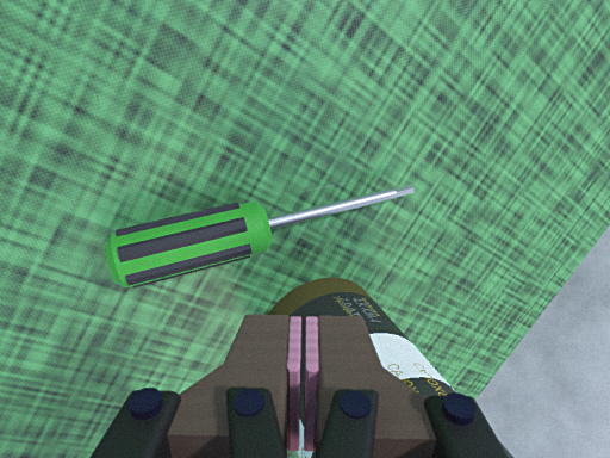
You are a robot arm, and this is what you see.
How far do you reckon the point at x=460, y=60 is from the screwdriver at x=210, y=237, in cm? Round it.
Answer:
around 14cm
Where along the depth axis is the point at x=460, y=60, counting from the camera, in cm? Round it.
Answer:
around 20cm
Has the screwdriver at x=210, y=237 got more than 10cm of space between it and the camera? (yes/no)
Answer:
yes
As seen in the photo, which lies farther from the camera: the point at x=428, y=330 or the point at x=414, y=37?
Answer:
the point at x=428, y=330
